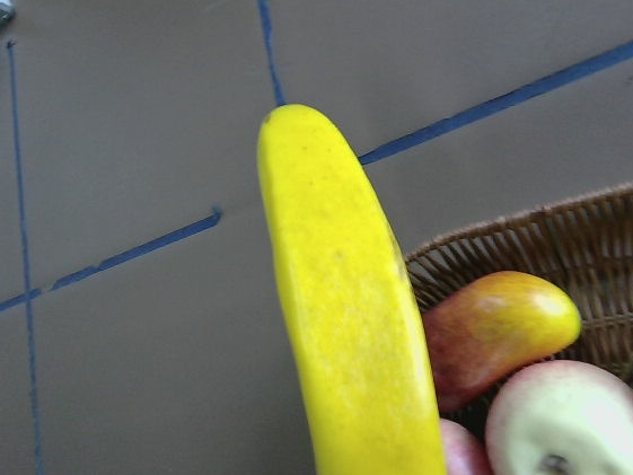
At what distance from the camera does pixel <485, 469> appear? Answer: 26.5 cm
At what distance from the camera does pixel <89, 306> appear? Answer: 56.2 cm
At what distance from the camera does pixel <576, 340> appear? Answer: 29.6 cm
At what distance from the camera does pixel <476, 55> appear? Answer: 35.9 cm
At what distance from the camera does pixel <311, 274> appear? Answer: 12.4 cm
At what distance from the camera does pixel <623, 255> appear? Answer: 28.4 cm
Depth reading at pixel <539, 155>? Answer: 32.9 cm
